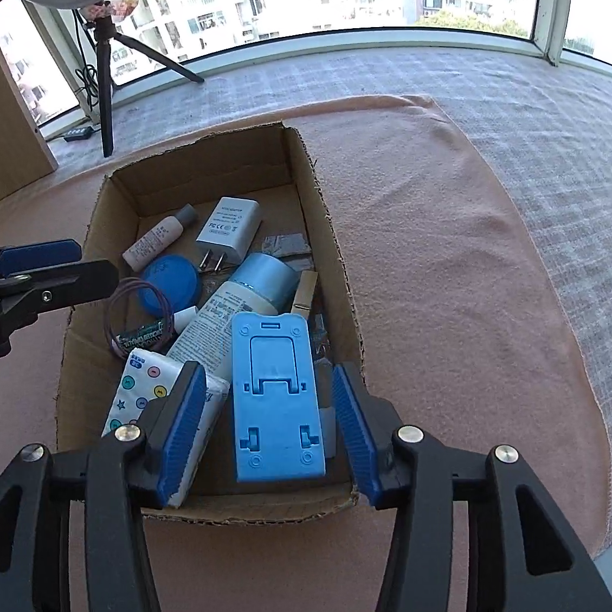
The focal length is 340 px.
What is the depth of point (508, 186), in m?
0.251
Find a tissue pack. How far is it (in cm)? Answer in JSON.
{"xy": [142, 390], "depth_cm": 15.5}
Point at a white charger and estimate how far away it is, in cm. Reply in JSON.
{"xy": [229, 227], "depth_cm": 24.1}
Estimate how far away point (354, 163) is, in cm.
29.4
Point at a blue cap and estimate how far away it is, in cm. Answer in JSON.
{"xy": [264, 279], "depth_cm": 21.3}
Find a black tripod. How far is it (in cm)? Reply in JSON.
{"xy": [104, 70], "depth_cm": 33.4}
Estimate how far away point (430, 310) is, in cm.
21.2
